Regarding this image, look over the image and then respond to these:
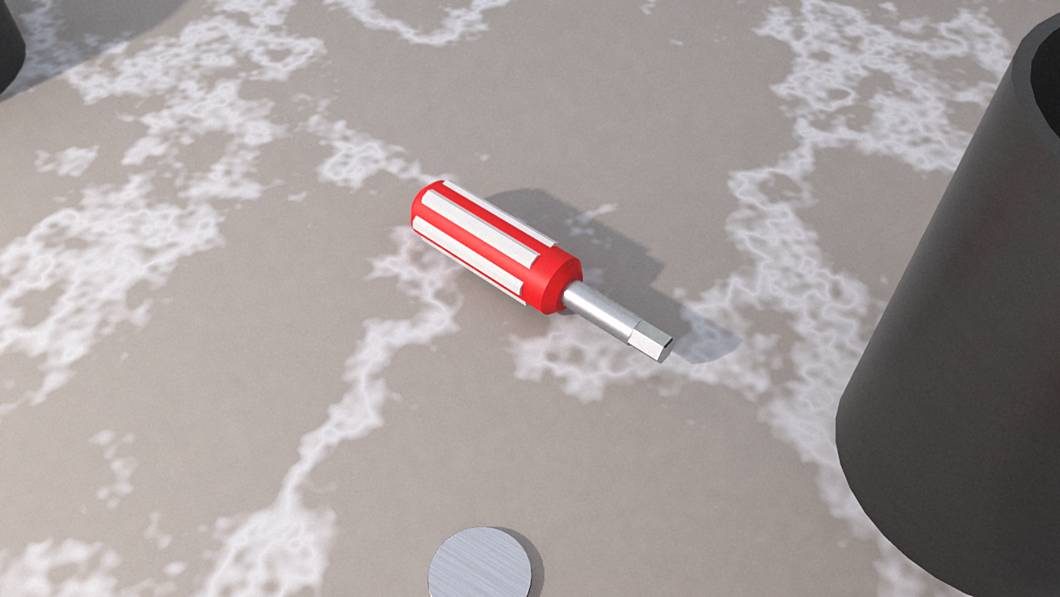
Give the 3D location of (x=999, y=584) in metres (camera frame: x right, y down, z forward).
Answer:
(0.102, 0.062, 0.182)

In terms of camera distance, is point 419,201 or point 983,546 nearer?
point 983,546

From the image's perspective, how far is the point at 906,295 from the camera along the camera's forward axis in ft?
0.58

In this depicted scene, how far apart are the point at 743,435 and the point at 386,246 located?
4.75 inches

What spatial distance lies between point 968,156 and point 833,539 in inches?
3.70

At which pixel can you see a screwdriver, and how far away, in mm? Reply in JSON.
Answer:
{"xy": [523, 263], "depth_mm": 232}

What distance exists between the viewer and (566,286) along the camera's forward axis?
232 mm

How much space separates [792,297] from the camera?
0.814 ft

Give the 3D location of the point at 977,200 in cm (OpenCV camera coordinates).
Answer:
(7.9, -1.7, 14.8)

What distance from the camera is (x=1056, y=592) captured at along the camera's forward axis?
17.8 centimetres

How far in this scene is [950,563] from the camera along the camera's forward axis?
18.6 cm

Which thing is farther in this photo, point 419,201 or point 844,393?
point 419,201

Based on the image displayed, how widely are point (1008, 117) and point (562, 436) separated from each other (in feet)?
0.41

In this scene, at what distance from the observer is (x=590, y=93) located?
12.38 inches

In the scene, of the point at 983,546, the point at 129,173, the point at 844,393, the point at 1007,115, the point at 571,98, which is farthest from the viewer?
the point at 571,98

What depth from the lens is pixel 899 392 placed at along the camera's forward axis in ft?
0.59

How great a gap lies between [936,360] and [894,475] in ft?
0.12

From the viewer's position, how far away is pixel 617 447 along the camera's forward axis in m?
0.21
